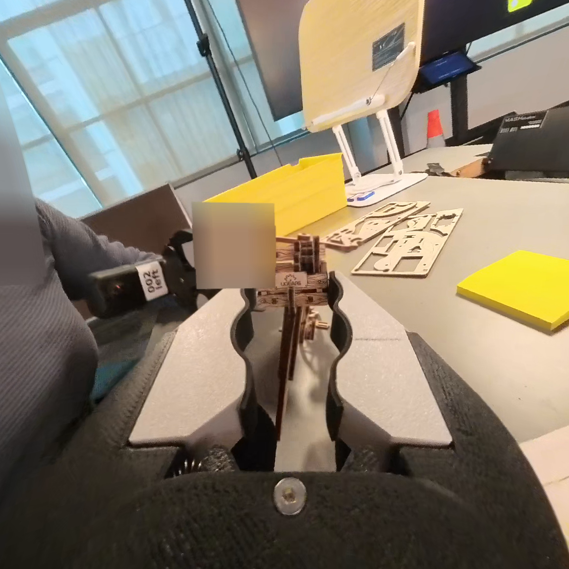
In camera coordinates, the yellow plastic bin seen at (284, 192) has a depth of 54.5 centimetres.
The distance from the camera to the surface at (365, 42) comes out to 50.9 centimetres.
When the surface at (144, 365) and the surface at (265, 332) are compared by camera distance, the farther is the surface at (265, 332).
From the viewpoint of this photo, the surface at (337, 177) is 57.3 centimetres away.
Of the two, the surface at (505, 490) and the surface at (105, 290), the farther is the surface at (105, 290).
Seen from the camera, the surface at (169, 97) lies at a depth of 253.2 centimetres.
